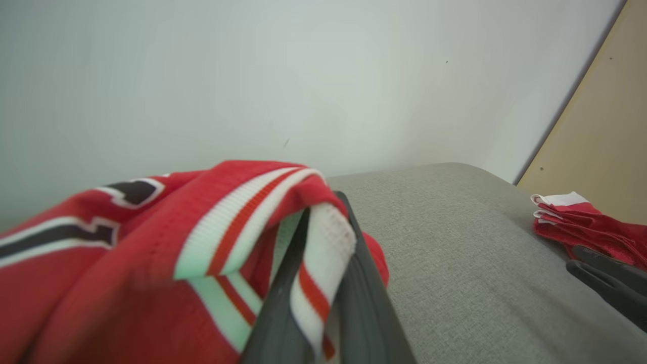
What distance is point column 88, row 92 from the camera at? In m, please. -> 0.284
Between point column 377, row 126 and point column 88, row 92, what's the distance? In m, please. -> 0.486
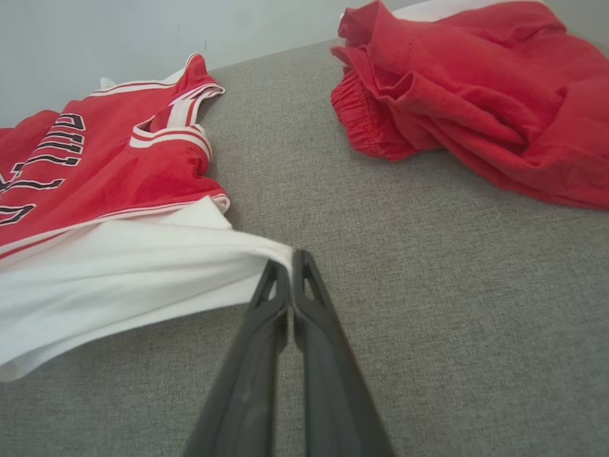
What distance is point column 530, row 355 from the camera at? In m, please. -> 0.120
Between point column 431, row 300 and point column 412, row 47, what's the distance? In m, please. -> 0.113
